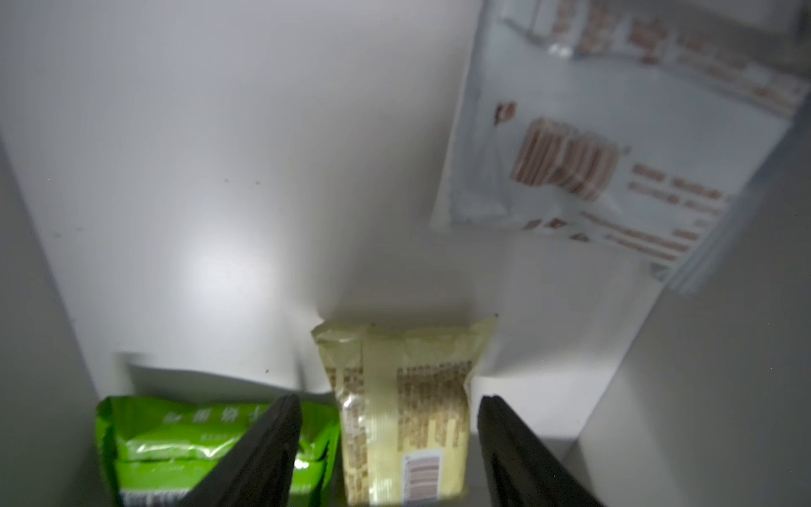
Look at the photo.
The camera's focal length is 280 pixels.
A bar sliding in from the right side of the image would reach which one last, the pale yellow packet at (x=408, y=350) or the green packet at (x=176, y=435)?

the green packet

Reading the photo as a north-up map, which of the pale yellow packet at (x=408, y=350) or the green packet at (x=176, y=435) would you reach first when walking in from its northern edge?

the pale yellow packet

Assuming the green packet at (x=176, y=435) and the whitish packet at (x=591, y=154) were identical in real size, which would cover fewer pixels, the green packet at (x=176, y=435) or the whitish packet at (x=591, y=154)?

the green packet

Put a dot at the midpoint of the green packet at (x=176, y=435) and the whitish packet at (x=591, y=154): is the whitish packet at (x=591, y=154) to the dot's right or left?

right

Should I tell a person facing the camera to turn to their left from the whitish packet at (x=591, y=154) to find the pale yellow packet at (x=408, y=350)?

no

Suppose the whitish packet at (x=591, y=154) and the green packet at (x=176, y=435) were shifted, keeping their distances from the camera, so it looked straight through both. Which would be at the back, the whitish packet at (x=591, y=154) or the green packet at (x=176, y=435)?

the green packet

